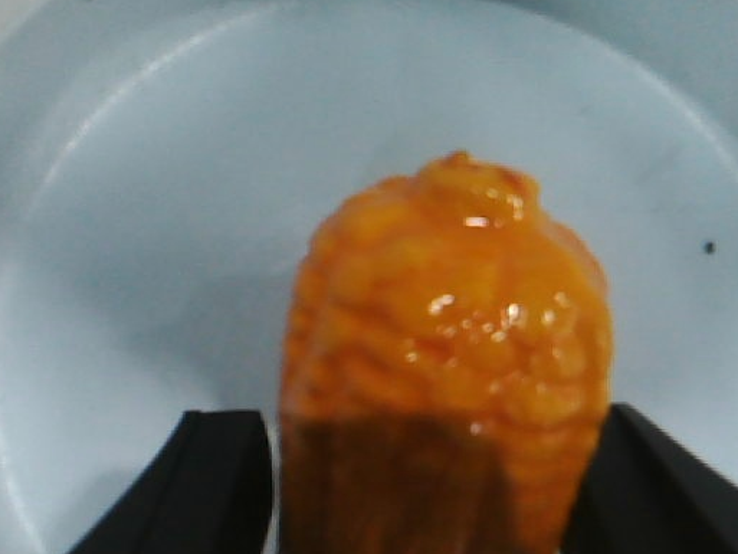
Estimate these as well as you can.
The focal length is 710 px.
depth at point (248, 76):
12.9 centimeters
depth of point (166, 397):
14.0 centimeters
estimated 3D distance, point (248, 76) to point (255, 58):
0.4 centimeters
farther item, point (248, 465) vs point (151, 451):
point (151, 451)
closest between point (209, 346) and point (463, 281):
point (463, 281)
measured depth of point (255, 58):
12.8 centimeters
point (151, 451) to point (463, 281) dist:
8.3 centimeters
